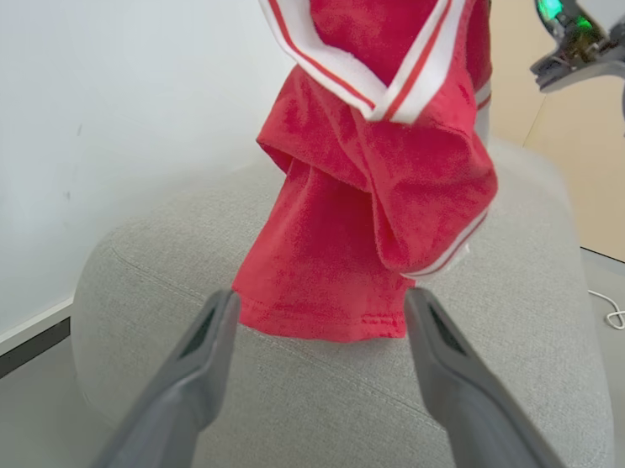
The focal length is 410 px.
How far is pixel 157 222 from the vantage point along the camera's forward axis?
1.480 ft

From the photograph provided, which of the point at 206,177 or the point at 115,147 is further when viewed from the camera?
the point at 206,177

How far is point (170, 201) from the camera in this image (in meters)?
0.496

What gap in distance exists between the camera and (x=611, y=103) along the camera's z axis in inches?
52.78

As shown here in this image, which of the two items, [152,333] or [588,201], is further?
[588,201]

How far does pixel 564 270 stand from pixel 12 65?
0.727 m

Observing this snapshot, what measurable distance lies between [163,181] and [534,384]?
0.709m

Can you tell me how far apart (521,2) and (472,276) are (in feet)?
4.182

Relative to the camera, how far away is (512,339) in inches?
14.65

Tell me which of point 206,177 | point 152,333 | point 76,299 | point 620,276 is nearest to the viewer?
point 152,333

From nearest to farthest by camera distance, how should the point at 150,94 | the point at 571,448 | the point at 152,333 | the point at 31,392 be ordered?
the point at 571,448
the point at 152,333
the point at 31,392
the point at 150,94

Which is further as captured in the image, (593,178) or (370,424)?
(593,178)

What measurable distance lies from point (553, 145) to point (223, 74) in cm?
120.0

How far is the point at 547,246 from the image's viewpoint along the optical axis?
0.549 m

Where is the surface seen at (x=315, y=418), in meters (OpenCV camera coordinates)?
(0.003, 0.154, 0.330)

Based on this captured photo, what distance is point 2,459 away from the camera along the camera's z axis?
1.674ft

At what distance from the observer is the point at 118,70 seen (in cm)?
63.5

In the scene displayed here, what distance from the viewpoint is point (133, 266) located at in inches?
16.06

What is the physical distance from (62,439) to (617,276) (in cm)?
166.6

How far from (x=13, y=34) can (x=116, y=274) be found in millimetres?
325

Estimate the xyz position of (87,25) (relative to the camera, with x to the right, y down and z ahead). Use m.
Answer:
(-0.304, -0.282, 0.569)

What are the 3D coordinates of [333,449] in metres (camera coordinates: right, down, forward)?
(0.018, 0.180, 0.326)

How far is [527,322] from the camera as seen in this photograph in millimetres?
398
